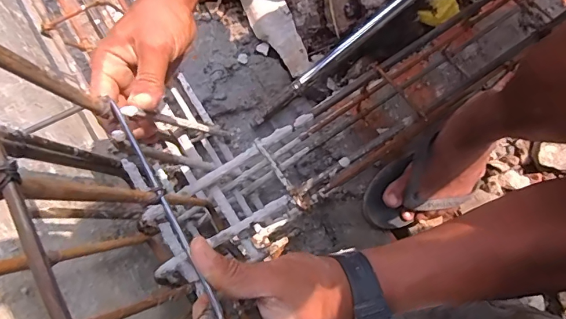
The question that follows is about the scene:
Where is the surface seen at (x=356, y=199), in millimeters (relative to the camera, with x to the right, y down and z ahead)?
(115, 60, 664)

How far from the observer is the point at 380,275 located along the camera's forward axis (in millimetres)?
320

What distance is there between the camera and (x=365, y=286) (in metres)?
0.317

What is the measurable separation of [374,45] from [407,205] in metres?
0.299

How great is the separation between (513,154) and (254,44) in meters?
0.478

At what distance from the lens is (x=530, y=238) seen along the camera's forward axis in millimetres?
319

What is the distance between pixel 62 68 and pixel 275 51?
0.332m

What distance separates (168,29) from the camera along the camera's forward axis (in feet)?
1.200

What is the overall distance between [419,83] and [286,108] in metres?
0.222

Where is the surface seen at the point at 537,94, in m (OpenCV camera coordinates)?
(0.239, -0.061, 0.390)

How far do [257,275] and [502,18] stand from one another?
0.627 meters

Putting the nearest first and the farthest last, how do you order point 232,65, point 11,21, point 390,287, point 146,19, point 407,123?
point 390,287, point 146,19, point 407,123, point 11,21, point 232,65

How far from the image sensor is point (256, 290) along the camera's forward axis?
28.7cm

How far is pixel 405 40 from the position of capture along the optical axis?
2.482 feet

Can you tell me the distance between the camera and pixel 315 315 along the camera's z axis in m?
0.282

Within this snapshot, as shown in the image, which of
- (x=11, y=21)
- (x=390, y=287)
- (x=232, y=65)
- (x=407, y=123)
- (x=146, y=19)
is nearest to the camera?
(x=390, y=287)

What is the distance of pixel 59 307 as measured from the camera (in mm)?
129

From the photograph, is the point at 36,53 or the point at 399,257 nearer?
the point at 399,257

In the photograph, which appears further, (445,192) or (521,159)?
(521,159)

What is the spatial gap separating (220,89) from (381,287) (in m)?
0.466

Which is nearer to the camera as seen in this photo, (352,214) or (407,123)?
(407,123)

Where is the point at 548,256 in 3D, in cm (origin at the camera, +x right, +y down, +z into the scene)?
(19.7, 7.2, 31.7)

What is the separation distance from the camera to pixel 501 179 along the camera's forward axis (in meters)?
0.688
